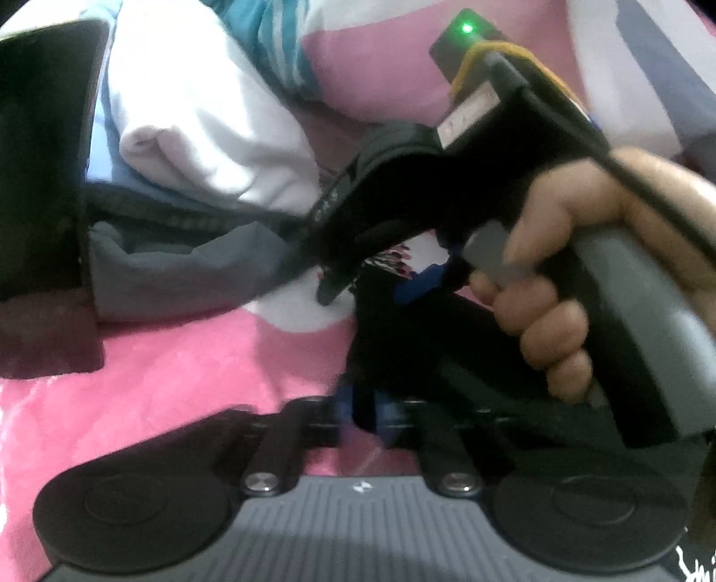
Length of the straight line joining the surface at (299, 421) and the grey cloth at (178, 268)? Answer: 9.3 centimeters
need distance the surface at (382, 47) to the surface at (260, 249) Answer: 18.9 centimeters
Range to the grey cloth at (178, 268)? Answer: 13.4 centimeters
